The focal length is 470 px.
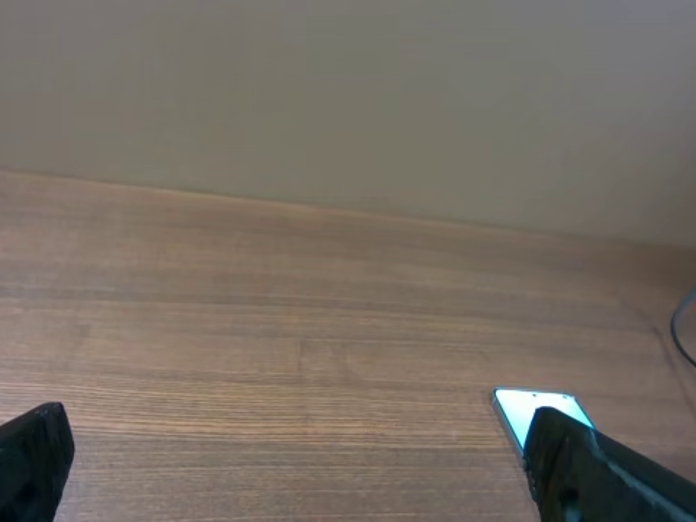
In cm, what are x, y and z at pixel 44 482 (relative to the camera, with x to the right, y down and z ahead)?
(-5.5, 4.0, 7.9)

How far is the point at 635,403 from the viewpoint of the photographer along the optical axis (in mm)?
412

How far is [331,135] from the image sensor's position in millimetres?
594

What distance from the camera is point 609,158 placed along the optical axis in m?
0.687

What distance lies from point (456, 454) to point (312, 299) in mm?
186

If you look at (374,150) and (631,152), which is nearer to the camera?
(374,150)

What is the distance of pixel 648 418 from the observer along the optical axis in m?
0.399

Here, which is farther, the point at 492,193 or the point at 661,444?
the point at 492,193

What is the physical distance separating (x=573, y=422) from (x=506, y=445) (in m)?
0.279

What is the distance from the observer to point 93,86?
511 millimetres

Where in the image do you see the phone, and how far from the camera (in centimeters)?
(521, 405), 36.7 centimeters

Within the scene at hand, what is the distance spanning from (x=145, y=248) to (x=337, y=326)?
0.211 m

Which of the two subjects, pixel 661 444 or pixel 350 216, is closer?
pixel 661 444

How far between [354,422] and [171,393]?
126mm

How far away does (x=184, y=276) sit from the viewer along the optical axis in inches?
16.96

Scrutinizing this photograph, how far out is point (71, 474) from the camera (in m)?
0.244

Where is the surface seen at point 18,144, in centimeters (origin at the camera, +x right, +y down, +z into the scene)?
(-39.4, -14.0, 52.6)

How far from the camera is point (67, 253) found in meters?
0.422
